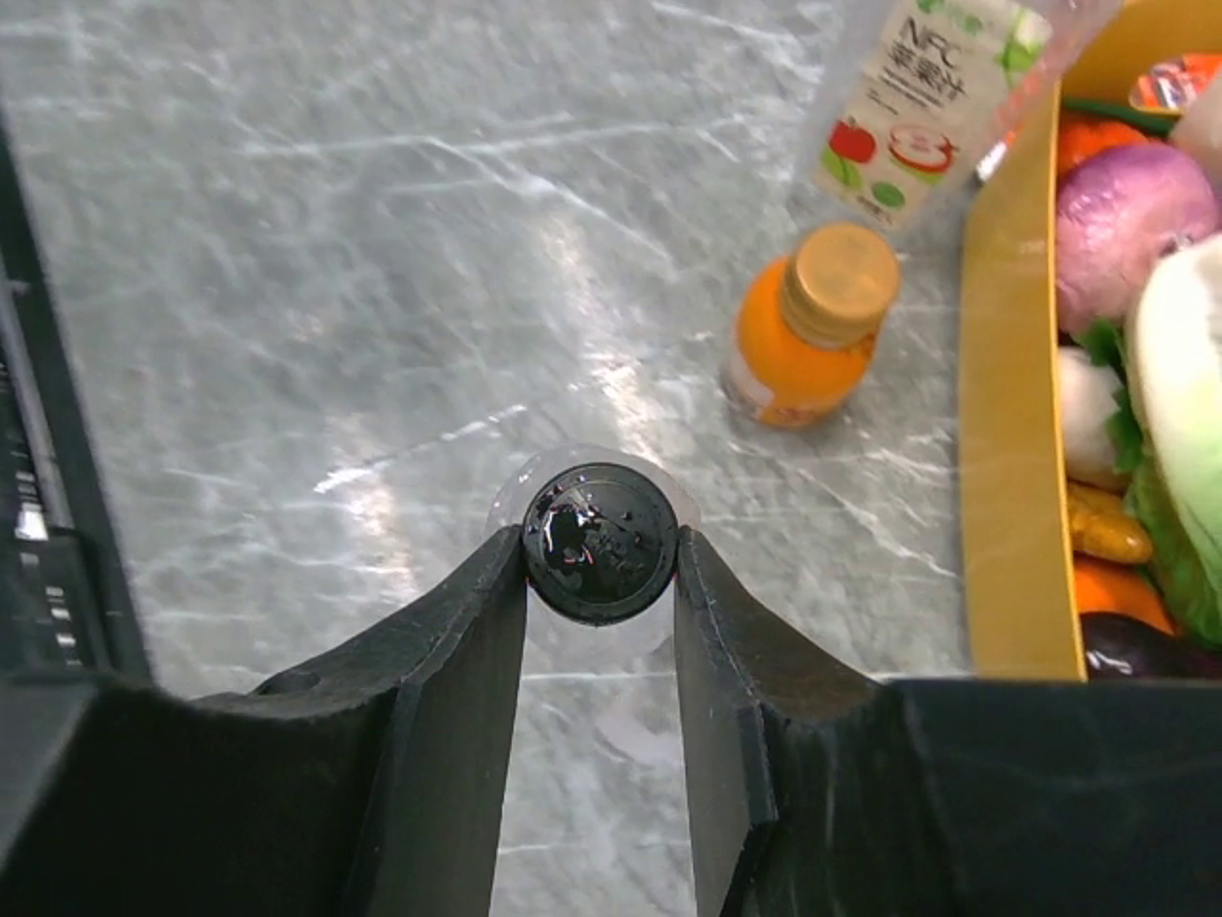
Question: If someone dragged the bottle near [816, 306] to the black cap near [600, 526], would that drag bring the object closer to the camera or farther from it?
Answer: closer

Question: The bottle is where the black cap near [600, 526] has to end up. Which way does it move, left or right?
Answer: right

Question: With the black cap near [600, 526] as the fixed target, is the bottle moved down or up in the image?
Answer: down

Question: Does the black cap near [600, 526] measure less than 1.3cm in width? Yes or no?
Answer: No.

